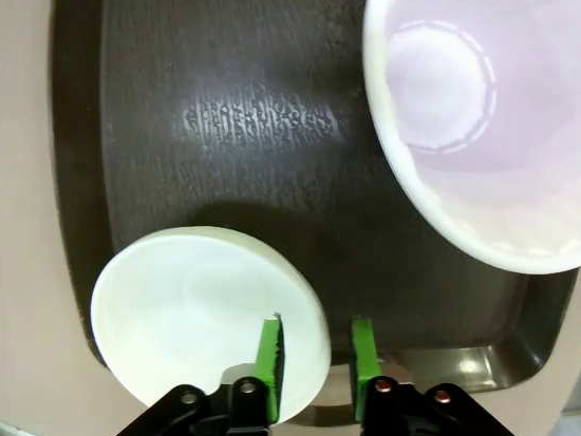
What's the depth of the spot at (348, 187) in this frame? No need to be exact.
19 centimeters.
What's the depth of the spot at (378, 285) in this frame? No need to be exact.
21 centimeters.
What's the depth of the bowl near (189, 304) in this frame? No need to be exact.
18 centimeters.
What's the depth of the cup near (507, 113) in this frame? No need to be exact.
16 centimeters.
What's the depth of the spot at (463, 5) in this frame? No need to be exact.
15 centimeters.
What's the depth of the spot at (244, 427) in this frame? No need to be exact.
8 centimeters.
